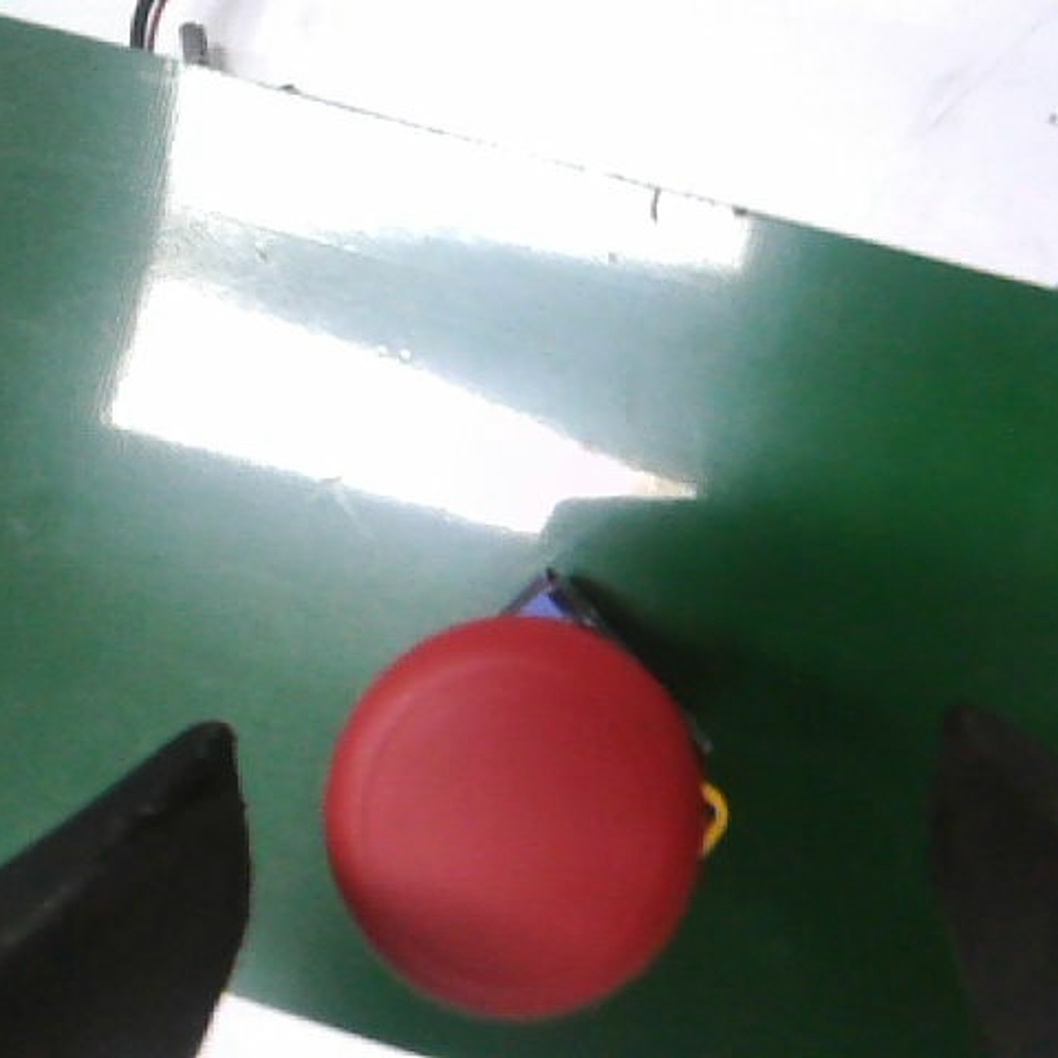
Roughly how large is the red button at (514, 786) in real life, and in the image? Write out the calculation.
Actual span: about 3.5 cm
Opposite edges: (514, 618), (514, 1017)
Apparent span = 1017 - 618 = 399 px
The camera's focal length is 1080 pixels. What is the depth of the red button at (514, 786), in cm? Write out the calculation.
Depth = focal length * actual span / apparent span = 1080 * 3.5 / 399 = 9.5 cm
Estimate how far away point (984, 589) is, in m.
0.18
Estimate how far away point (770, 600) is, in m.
0.18
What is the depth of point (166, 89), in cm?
18.9
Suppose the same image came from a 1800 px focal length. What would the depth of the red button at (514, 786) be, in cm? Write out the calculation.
Depth = focal length * actual span / apparent span = 1800 * 3.5 / 399 = 15.8 cm
